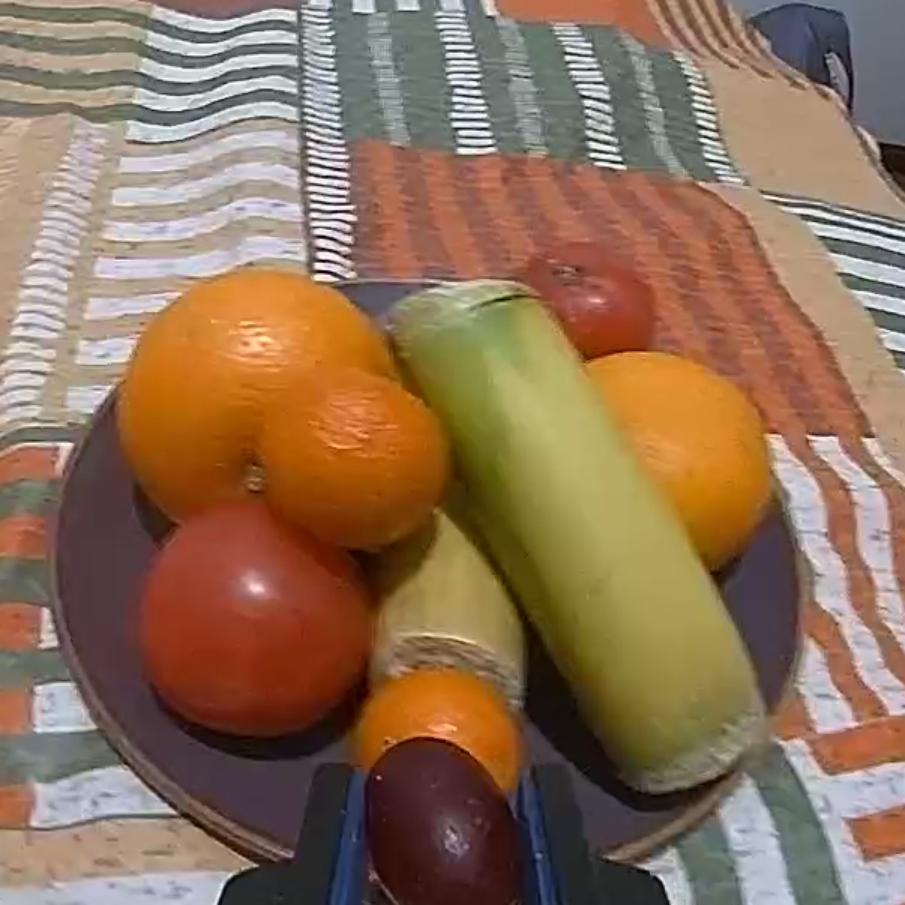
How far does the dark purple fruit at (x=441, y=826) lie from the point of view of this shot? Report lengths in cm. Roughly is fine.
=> 11 cm.
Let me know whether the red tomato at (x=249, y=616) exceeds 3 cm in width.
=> Yes.
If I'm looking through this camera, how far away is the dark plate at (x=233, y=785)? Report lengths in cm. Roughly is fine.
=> 18 cm.
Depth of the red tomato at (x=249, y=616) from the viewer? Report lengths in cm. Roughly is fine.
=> 18 cm.
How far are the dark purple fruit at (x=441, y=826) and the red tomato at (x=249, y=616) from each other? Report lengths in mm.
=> 79 mm.
